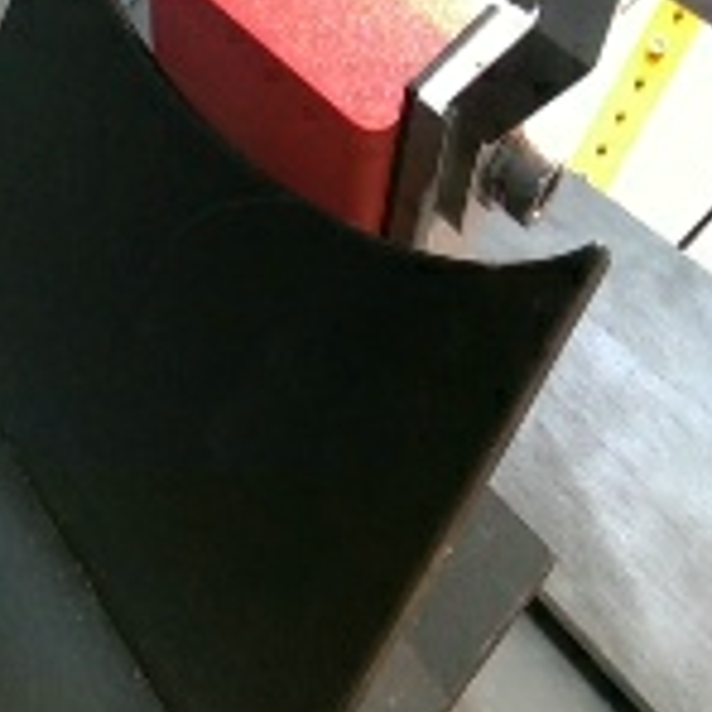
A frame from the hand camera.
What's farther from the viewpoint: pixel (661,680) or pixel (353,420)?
pixel (661,680)
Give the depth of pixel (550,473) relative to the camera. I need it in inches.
13.5 inches
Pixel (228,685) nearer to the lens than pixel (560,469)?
yes
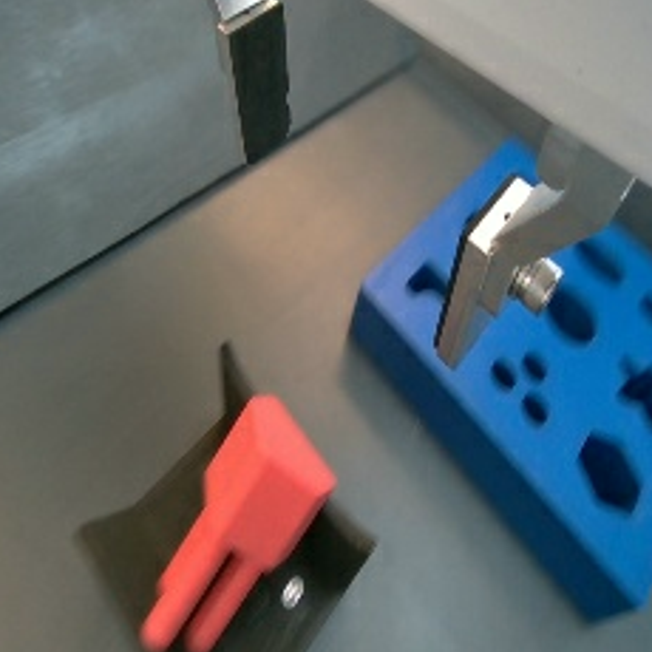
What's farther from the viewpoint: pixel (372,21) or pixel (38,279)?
pixel (372,21)
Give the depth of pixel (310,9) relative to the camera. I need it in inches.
18.2 inches
